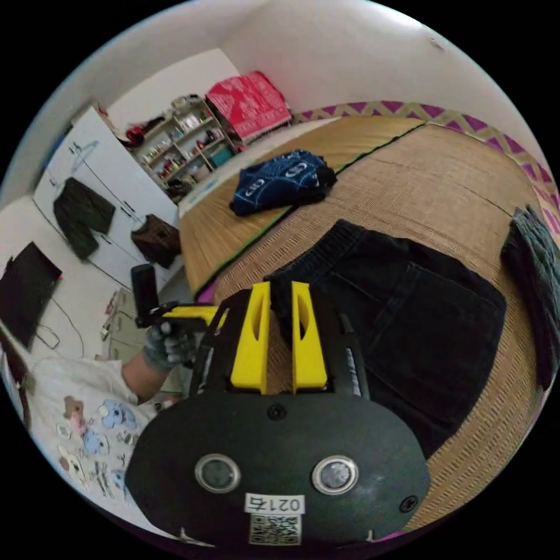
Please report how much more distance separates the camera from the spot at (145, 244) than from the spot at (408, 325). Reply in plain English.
Depth difference is 1363 mm.
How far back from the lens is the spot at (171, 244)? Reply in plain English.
The depth is 1790 mm.
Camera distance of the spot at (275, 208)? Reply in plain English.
485 mm or so.
